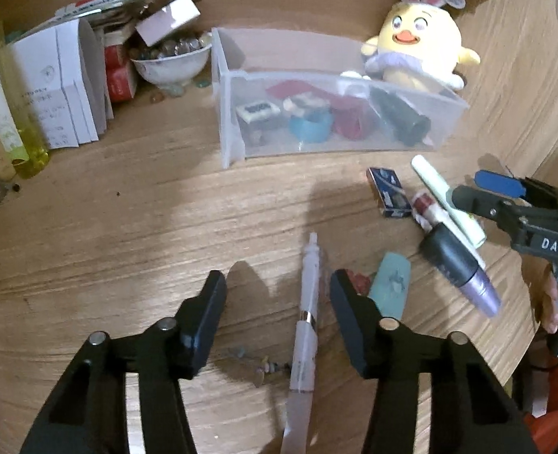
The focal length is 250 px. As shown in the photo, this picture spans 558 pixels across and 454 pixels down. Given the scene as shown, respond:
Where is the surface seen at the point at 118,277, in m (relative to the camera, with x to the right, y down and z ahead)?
(-0.097, 0.032, 0.126)

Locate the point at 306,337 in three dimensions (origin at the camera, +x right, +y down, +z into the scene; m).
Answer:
(0.013, 0.054, 0.111)

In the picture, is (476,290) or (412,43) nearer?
(476,290)

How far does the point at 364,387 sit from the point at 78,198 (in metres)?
0.24

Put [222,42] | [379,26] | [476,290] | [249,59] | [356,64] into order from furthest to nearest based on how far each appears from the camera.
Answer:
[379,26]
[356,64]
[249,59]
[222,42]
[476,290]

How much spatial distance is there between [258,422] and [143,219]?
0.468 ft

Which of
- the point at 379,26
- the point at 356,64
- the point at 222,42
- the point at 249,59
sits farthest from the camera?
the point at 379,26

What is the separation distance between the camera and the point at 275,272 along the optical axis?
0.470 feet

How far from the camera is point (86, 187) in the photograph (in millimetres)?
159

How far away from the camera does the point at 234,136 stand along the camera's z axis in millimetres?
168

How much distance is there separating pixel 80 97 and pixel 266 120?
177mm

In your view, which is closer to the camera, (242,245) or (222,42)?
(242,245)

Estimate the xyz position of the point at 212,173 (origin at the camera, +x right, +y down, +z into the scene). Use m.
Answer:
(-0.051, -0.040, 0.182)

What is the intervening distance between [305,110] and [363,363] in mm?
161

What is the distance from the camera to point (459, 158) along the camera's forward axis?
0.25m

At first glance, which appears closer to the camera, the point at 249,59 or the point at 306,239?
the point at 306,239

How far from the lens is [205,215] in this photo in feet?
0.52

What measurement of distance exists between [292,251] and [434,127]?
8.15 inches

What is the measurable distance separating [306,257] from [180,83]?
25.5cm

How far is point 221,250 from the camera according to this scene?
0.15 m

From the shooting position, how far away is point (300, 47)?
0.25 meters

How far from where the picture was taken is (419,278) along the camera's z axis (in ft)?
0.49

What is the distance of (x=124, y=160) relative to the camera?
0.591 ft
